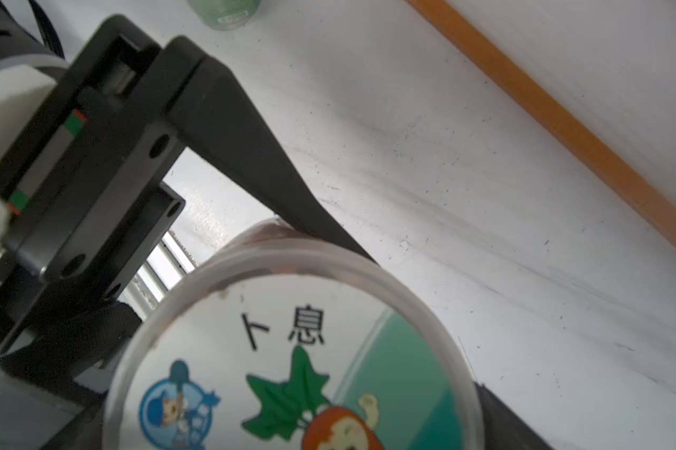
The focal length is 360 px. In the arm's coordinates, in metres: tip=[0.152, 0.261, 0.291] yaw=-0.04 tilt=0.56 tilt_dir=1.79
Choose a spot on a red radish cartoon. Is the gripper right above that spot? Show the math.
Red radish cartoon: at (299, 398)
Where the gripper would land: (300, 407)
Error right in the picture ≈ 0.005 m
Error up in the picture ≈ 0.012 m
Picture right, in the arm's axes = (cos(yaw), sin(yaw)) = (cos(-0.04), sin(-0.04)) = (0.999, -0.040)
Picture up, in the arm's axes = (-sin(yaw), cos(yaw)) = (0.040, 0.999)
Move = error right · picture right + error up · picture up = 0.005 · (0.999, -0.040) + 0.012 · (0.040, 0.999) = (0.005, 0.012) m
Target = tip + move = (0.152, 0.261) + (0.005, 0.012) = (0.157, 0.273) m
Length of the move = √(0.005² + 0.012²) = 0.013 m
Lined up (within 0.02 m)? 0.013 < 0.02, so yes
